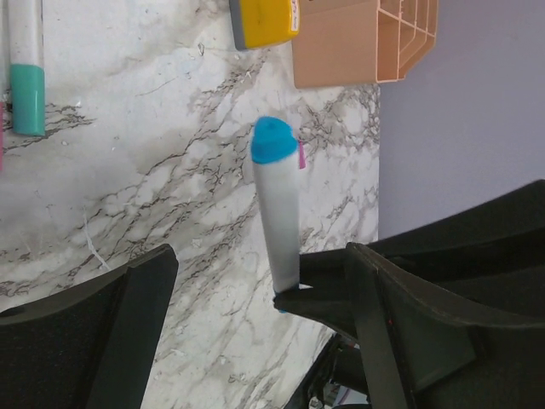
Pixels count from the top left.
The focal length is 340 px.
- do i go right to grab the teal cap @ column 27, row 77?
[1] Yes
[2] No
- 2
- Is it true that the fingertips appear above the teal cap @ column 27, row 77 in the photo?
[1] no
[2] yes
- 1
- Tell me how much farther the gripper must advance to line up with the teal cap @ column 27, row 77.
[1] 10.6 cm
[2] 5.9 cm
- 2
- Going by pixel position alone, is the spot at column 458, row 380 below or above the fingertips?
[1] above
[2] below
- 2
